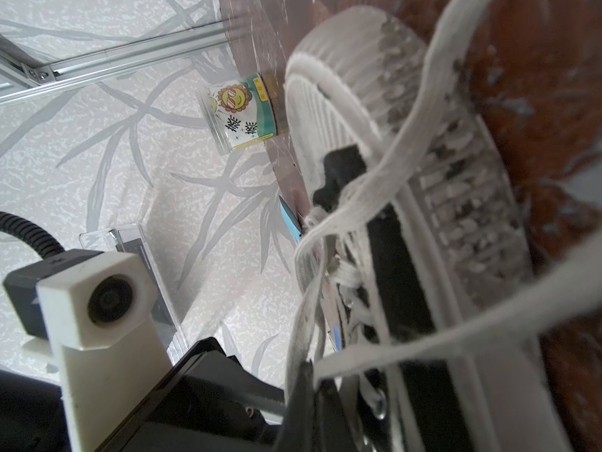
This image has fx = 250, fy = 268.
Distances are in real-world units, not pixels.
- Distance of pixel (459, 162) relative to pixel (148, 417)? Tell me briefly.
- As the crow flies, pixel (148, 417) to pixel (459, 162) is 0.159 m.
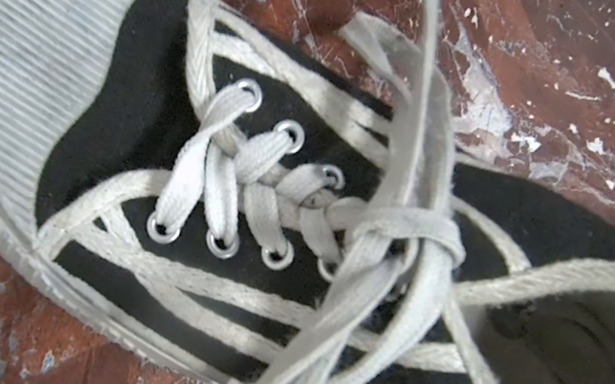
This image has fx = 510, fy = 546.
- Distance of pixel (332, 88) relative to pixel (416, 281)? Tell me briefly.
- As the crow flies, pixel (416, 281) to pixel (332, 88) is 0.056 m.
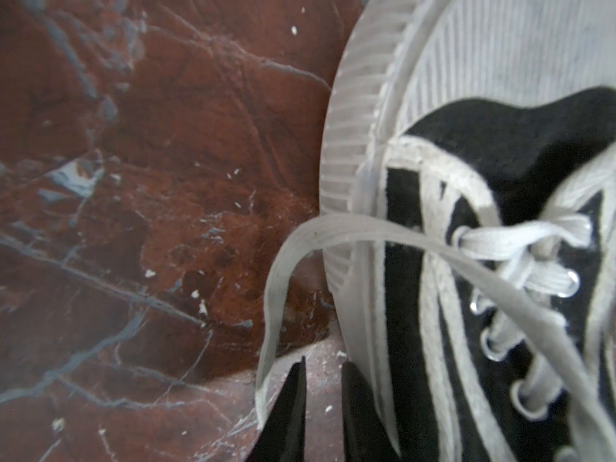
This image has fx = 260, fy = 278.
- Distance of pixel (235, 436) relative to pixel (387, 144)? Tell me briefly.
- As the crow flies, pixel (387, 144) to pixel (235, 436) is 0.121 m.
